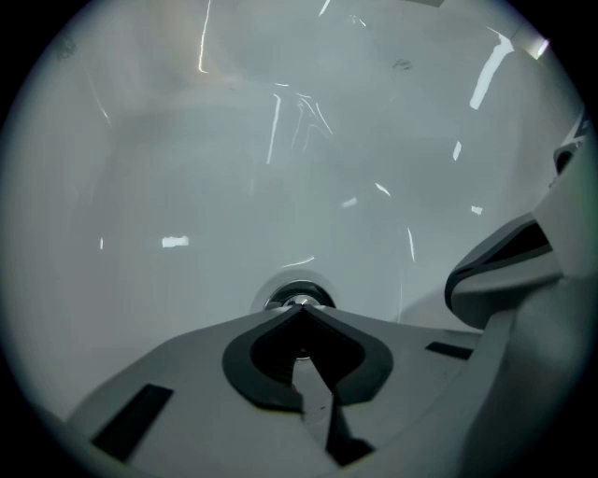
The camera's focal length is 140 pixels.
(1) I'd like the distance from the camera to the surface at (220, 195). Answer in cm. A rough figure will do. Answer in JSON.
Solution: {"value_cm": 13}
(2) depth from camera for the surface at (366, 246)
Answer in cm. A rough figure will do. Answer in JSON.
Solution: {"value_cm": 16}
(3) The surface at (187, 134) or the surface at (206, 212), farther from camera? Answer in JSON.
Solution: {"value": "surface at (187, 134)"}
(4) Say whether the surface at (200, 266) sits closer to the lens than the surface at (334, 227) does. Answer in JSON.
Solution: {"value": true}
(5) Distance of the surface at (220, 195) relative to the surface at (187, 134) (cm)? A rough figure will do. Answer in JSON.
Solution: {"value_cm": 13}
(6) From the camera, how far is the surface at (234, 213) (cm)? A rough figure will do. Answer in JSON.
Solution: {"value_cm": 13}
(7) how far is the surface at (334, 227) from the surface at (200, 266) in real life
Answer in cm. A rough figure will do. Answer in JSON.
Solution: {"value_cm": 14}
